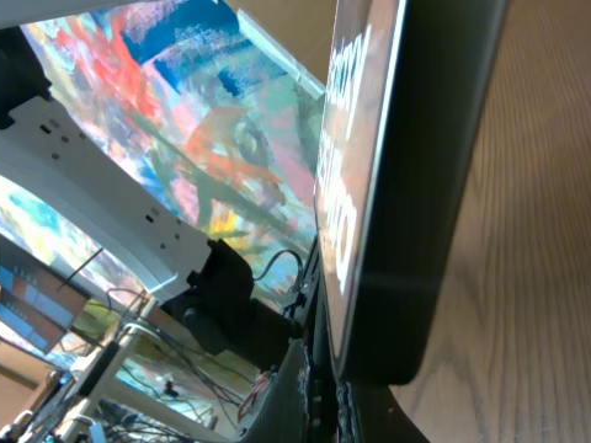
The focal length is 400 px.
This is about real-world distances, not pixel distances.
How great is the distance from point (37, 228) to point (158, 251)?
1626mm

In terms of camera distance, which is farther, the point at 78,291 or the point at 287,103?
the point at 78,291

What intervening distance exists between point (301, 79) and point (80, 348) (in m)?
2.277

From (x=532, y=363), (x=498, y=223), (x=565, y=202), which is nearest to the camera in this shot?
(x=532, y=363)

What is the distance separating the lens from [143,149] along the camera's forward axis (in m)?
1.128

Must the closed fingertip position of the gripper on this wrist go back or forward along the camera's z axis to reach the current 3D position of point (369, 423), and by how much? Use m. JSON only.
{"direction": "back", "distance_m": 0.035}

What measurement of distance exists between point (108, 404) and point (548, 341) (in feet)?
5.165

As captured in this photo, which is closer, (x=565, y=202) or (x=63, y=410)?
(x=565, y=202)

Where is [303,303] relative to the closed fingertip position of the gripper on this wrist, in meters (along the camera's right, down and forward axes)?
(0.006, 0.063, 0.383)

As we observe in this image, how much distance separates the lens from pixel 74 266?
1816mm

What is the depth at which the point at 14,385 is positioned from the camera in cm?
368.9

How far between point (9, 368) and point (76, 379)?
2892 mm

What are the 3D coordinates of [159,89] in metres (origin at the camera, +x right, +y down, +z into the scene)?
(-0.326, -0.318, 0.971)

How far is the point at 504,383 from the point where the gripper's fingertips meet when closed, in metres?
0.210

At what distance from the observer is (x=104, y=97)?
1.042 metres

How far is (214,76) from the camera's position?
0.898m

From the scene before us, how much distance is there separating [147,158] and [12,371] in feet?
12.062

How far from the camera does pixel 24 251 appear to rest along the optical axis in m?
1.326

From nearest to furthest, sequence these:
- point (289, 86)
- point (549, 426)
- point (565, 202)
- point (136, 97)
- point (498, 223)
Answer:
point (549, 426) → point (565, 202) → point (498, 223) → point (289, 86) → point (136, 97)

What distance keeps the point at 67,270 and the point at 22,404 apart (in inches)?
104.99

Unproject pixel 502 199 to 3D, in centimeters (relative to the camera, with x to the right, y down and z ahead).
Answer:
(18.7, -1.9, 35.1)

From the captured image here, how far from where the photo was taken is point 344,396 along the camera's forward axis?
7.2cm

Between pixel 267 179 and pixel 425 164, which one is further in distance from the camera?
pixel 267 179

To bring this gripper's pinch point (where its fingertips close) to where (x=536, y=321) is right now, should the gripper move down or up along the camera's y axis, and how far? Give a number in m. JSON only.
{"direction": "down", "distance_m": 0.031}

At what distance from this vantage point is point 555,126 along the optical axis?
0.352 meters

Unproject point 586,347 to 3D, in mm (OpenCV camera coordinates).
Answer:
(166, 72, 219)

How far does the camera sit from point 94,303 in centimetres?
165.0
